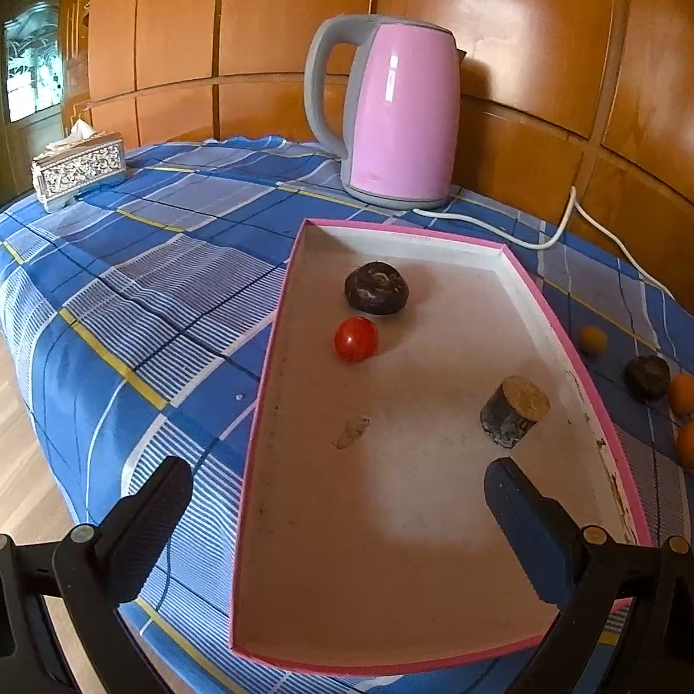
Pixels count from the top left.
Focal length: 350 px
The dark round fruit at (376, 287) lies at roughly twenty-three centimetres from the camera.
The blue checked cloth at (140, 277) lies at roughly twenty-six centimetres from the camera.
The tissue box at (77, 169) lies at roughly forty centimetres from the camera.
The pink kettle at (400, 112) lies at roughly thirty-two centimetres from the camera.
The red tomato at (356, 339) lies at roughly twenty centimetres from the camera.
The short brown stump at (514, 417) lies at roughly sixteen centimetres from the camera.
